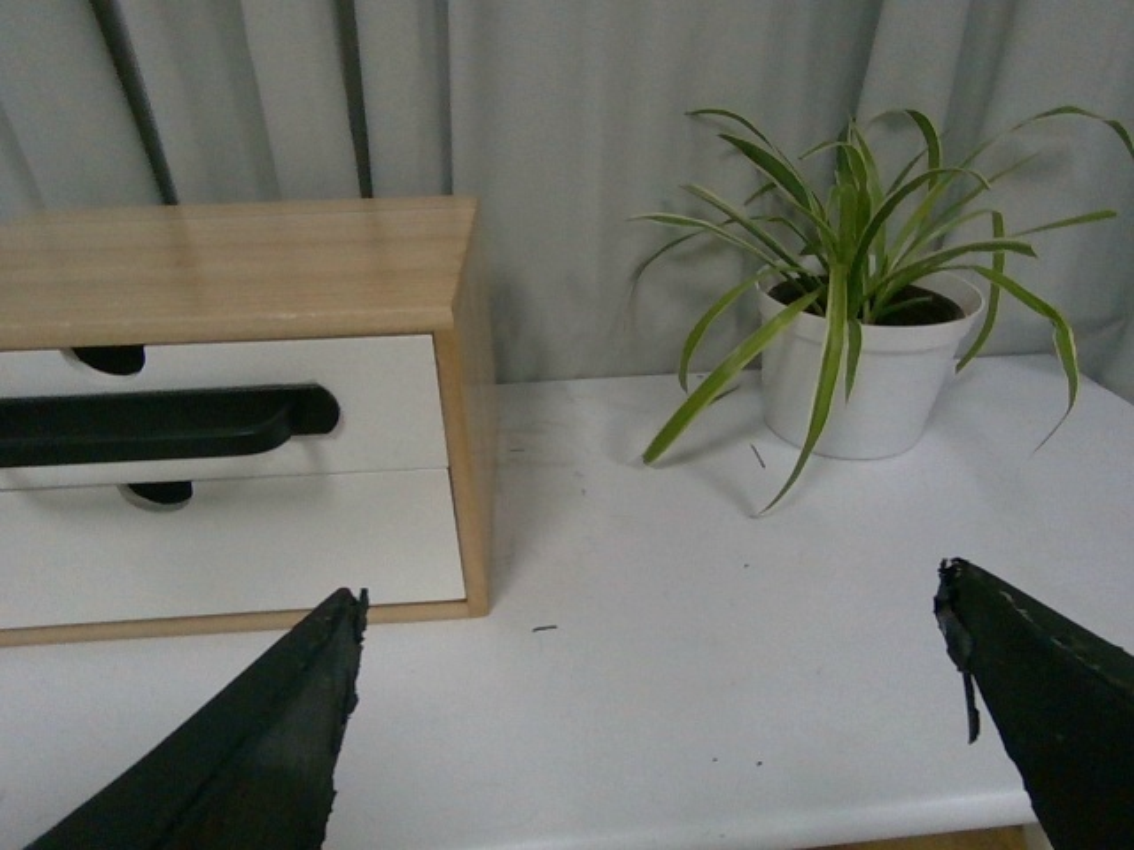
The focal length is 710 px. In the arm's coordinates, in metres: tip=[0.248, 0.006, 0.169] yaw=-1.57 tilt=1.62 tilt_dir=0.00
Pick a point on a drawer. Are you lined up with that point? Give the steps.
Drawer: pixel (383, 372)
Where the gripper would land, going straight down: below the image
Gap right in the image ≈ -0.102 m
Gap up in the image ≈ 0.252 m
Image right, in the arm's axes = (cos(yaw), sin(yaw)) = (cos(-1.57), sin(-1.57)) = (0.001, -1.000)
Image up, in the arm's axes = (-sin(yaw), cos(yaw)) = (1.000, 0.001)
Move = gap right × image right + gap up × image up = -0.102 × (0.001, -1.000) + 0.252 × (1.000, 0.001) = (0.252, 0.102) m
Goal = tip + move = (0.248, 0.006) + (0.252, 0.102) = (0.500, 0.108) m
Length of the move = √(0.252² + 0.102²) = 0.272 m
Lined up (within 0.02 m)? 0.272 ≥ 0.02, so no
